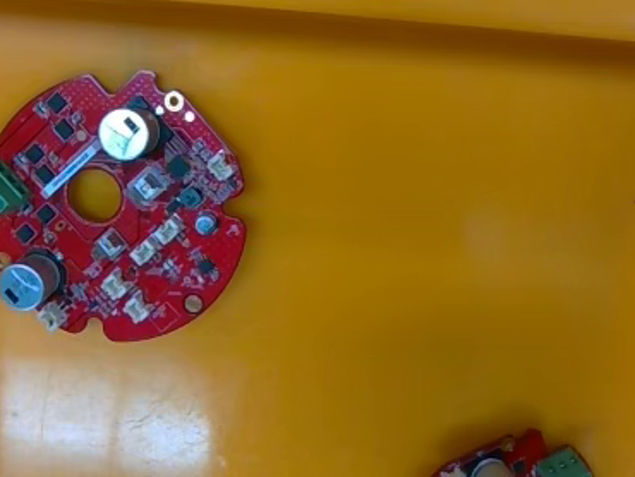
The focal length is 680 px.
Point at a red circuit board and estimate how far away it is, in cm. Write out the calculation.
Location: (179, 280)
Edge pixels: (28, 105), (200, 312)
Size in pixels = sqrt((200 - 28)^2 + (312 - 105)^2) = 269 px
Real size: about 9.0 cm
Depth = focal length * real size / size in pixels = 680 * 9.0 / 269 = 22.8 cm
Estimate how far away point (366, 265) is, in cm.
25.0
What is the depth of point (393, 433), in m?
0.277
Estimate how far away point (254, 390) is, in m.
0.268
